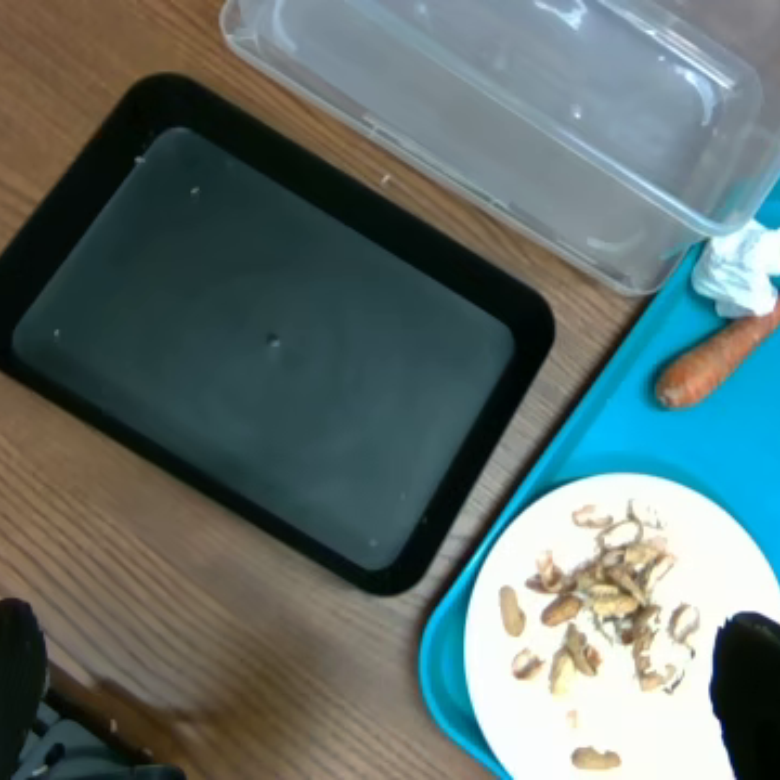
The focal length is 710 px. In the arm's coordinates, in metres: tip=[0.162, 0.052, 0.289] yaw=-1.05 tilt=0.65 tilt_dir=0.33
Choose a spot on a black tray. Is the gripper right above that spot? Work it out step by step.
Black tray: pixel (217, 300)
Going straight down, the gripper lands at: (299, 550)
Error right in the image ≈ -0.050 m
Error up in the image ≈ 0.138 m
Image right, in the arm's axes = (cos(yaw), sin(yaw)) = (cos(-1.05), sin(-1.05)) = (0.498, -0.867)
Image up, in the arm's axes = (-sin(yaw), cos(yaw)) = (0.867, 0.498)
Move = error right × image right + error up × image up = -0.050 × (0.498, -0.867) + 0.138 × (0.867, 0.498) = (0.095, 0.112) m
New position = tip + move = (0.162, 0.052) + (0.095, 0.112) = (0.257, 0.164) m
Distance to move = √(0.095² + 0.112²) = 0.147 m
Lined up (within 0.02 m)? 0.147 ≥ 0.02, so no
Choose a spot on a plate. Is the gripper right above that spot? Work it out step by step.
Plate: pixel (655, 726)
Going straight down, the gripper lands at: (299, 550)
Error right in the image ≈ 0.196 m
Error up in the image ≈ -0.094 m
Image right, in the arm's axes = (cos(yaw), sin(yaw)) = (cos(-1.05), sin(-1.05)) = (0.498, -0.867)
Image up, in the arm's axes = (-sin(yaw), cos(yaw)) = (0.867, 0.498)
Move = error right × image right + error up × image up = 0.196 × (0.498, -0.867) + (-0.094) × (0.867, 0.498) = (0.016, -0.217) m
New position = tip + move = (0.162, 0.052) + (0.016, -0.217) = (0.178, -0.165) m
Distance to move = √(0.016² + (-0.217)²) = 0.218 m
Lined up (within 0.02 m)? 0.218 ≥ 0.02, so no
